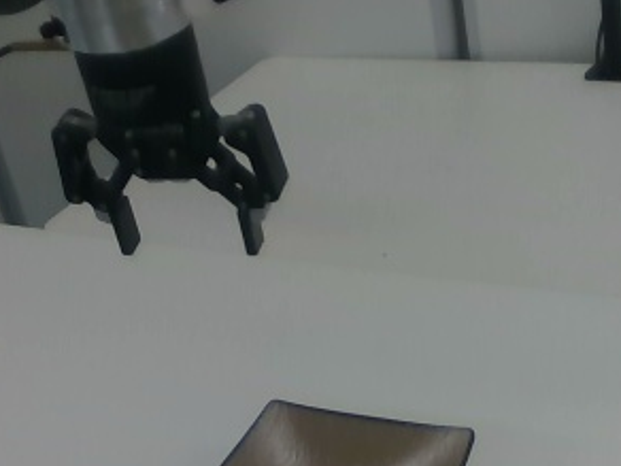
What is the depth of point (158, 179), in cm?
85.0
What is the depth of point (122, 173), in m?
0.845
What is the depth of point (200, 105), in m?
0.809
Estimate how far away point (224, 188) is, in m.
0.841
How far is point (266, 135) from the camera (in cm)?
82.9
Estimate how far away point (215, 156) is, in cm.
85.6
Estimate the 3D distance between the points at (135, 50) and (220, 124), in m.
0.076
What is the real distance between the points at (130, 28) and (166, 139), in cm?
9.5
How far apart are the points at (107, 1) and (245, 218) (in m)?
0.178
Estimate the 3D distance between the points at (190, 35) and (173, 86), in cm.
3.4
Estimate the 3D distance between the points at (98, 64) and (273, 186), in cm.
13.4
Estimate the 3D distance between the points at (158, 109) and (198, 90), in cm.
3.2
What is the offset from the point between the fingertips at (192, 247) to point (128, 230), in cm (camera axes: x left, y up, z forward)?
4.4, 1.2, -0.1
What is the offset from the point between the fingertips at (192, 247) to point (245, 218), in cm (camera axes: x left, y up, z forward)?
-4.0, 1.7, -4.0
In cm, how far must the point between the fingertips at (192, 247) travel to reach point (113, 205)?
6.2
